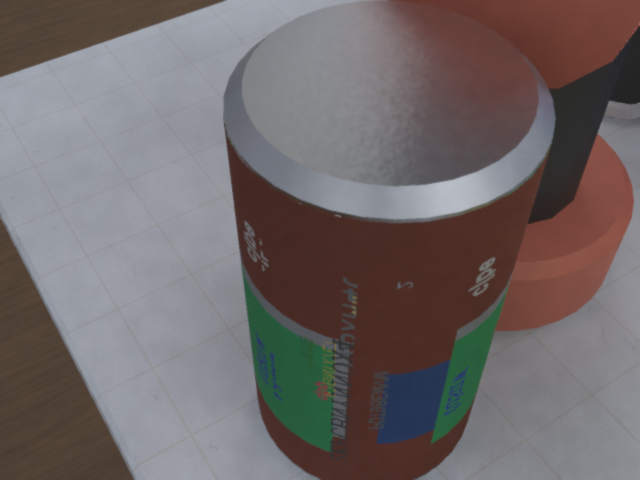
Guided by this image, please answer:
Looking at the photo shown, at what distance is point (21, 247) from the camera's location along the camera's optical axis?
11.25 inches

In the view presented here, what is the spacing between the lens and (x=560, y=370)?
0.821ft

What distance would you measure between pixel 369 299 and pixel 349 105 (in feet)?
0.124

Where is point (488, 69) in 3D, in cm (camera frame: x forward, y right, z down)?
(15.5, 3.4, -3.4)

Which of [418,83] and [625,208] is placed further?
[625,208]

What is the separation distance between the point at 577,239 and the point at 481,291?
9.4cm

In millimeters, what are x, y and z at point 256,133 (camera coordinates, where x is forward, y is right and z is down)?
(143, -12, -20)

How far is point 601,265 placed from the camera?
24.6 cm

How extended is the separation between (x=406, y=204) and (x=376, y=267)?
16 mm

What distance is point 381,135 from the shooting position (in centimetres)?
14.2

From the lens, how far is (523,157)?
141mm

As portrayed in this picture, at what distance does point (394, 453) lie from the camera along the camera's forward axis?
8.00 inches

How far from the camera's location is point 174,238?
28.7cm

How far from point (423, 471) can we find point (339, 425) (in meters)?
0.041

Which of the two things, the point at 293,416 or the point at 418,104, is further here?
the point at 293,416

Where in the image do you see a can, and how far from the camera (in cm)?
[379,225], 13.5 cm

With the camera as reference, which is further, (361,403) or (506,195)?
(361,403)

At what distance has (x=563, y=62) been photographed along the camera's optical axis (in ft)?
0.584
